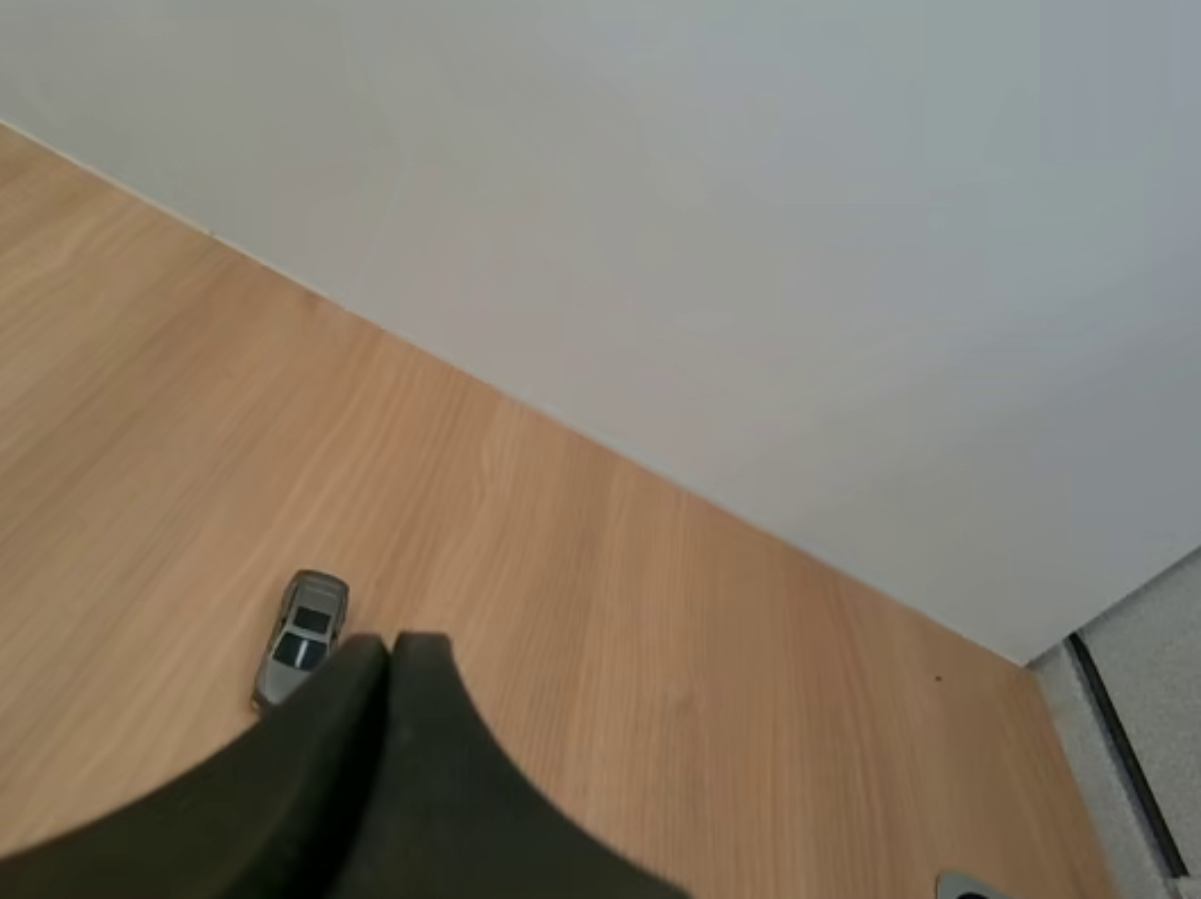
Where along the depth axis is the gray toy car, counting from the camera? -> About 34.8 cm
